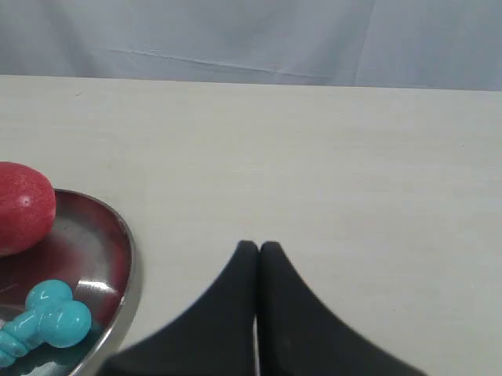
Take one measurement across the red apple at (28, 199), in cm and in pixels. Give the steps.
Actual span ~ 7.1 cm
Edge pixels: (28, 167), (28, 247)
Apparent span = 247 - 167 = 80 px
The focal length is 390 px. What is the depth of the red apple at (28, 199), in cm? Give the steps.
Distance from the camera = focal length * actual span / apparent span = 390 * 7.1 / 80 = 34.6 cm
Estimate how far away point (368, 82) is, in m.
1.03
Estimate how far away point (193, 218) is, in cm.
39.4
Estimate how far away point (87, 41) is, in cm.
101.6
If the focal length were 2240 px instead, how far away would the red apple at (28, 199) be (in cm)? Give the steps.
Distance from the camera = focal length * actual span / apparent span = 2240 * 7.1 / 80 = 198.8 cm
